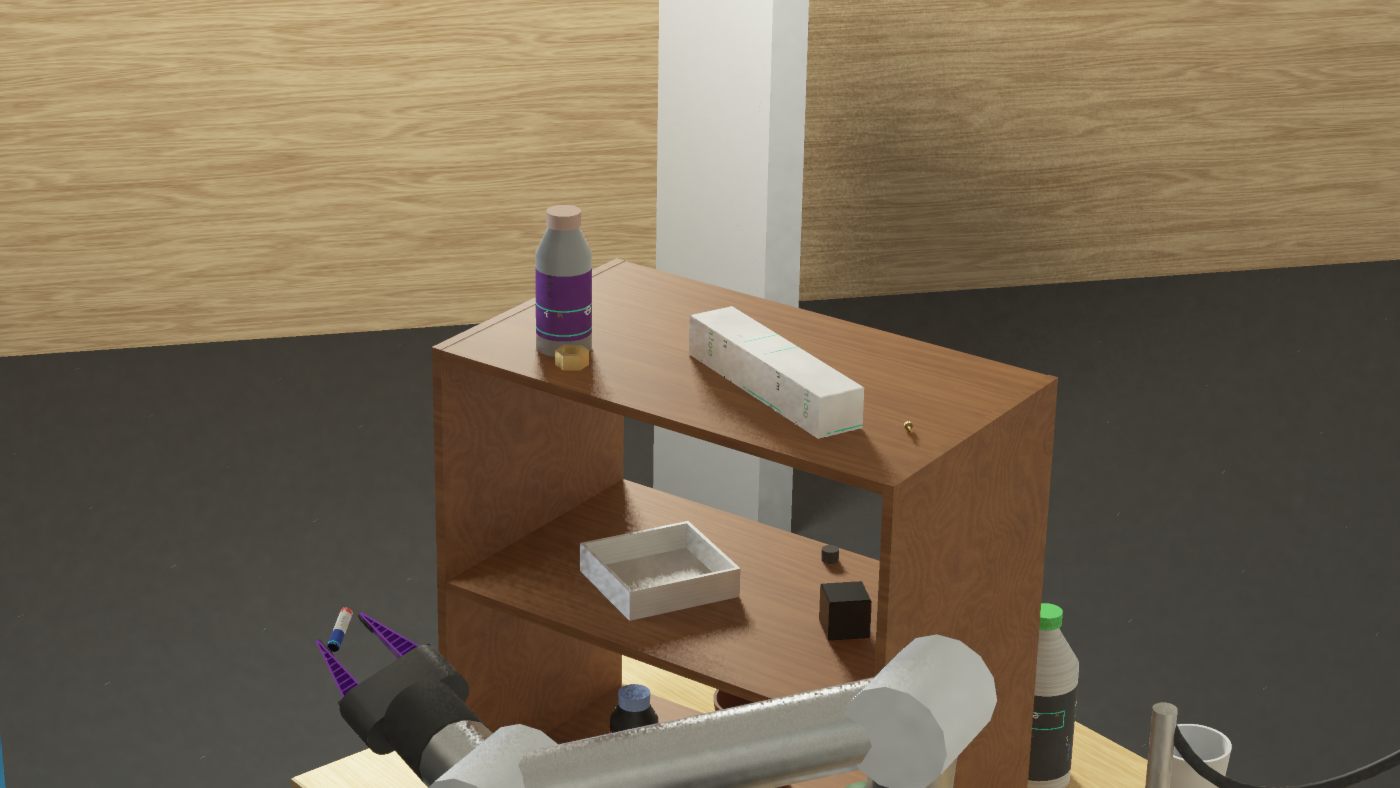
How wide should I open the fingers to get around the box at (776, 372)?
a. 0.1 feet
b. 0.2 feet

b

